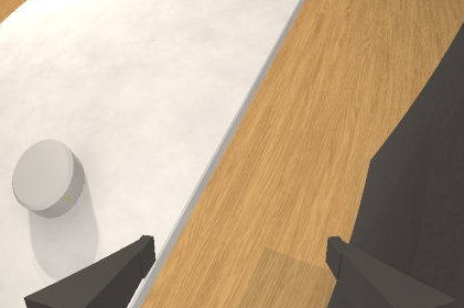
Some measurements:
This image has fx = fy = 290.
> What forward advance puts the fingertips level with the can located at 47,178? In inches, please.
approx. 4 inches
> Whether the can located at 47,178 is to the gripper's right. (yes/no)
no
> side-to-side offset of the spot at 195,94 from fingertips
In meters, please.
left 0.06 meters
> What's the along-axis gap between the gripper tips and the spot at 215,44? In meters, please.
approx. 0.25 meters
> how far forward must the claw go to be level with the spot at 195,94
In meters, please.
approx. 0.20 meters
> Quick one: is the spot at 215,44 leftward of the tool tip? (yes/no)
yes
